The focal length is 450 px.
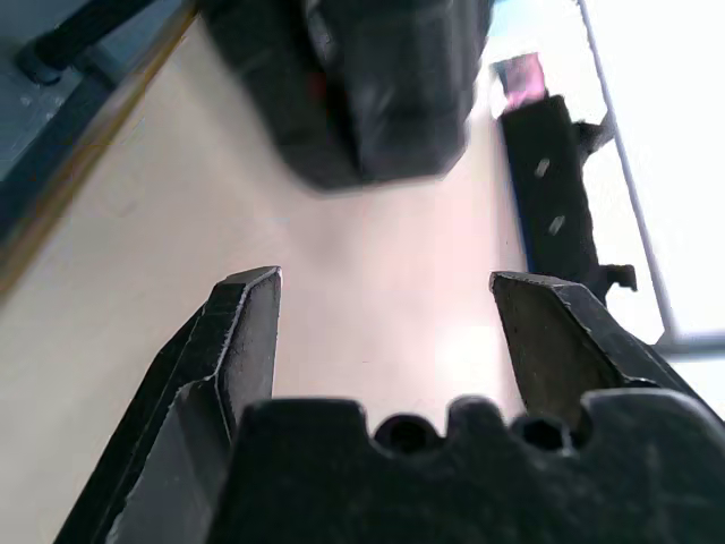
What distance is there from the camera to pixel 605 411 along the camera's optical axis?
61mm

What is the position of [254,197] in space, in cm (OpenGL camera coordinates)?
(-3.4, 2.4, -14.9)

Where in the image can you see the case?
(385,91)

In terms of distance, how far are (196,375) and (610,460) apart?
0.05m

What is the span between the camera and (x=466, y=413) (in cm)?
6.0

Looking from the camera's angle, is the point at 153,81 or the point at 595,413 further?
the point at 153,81

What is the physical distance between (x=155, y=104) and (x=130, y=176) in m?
0.02

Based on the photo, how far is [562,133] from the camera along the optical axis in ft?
1.97

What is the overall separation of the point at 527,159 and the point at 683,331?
45.8 centimetres

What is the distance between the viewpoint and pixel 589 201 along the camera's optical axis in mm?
608

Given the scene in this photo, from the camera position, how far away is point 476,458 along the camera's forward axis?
53 millimetres

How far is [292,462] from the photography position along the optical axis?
54 millimetres

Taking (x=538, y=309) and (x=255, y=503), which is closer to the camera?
(x=255, y=503)

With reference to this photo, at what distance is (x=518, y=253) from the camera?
1.916 ft

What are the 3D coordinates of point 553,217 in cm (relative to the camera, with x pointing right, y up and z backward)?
(26.0, 6.9, -59.1)

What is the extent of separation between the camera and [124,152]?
117mm

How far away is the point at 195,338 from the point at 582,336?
0.198ft

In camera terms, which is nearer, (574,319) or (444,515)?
(444,515)
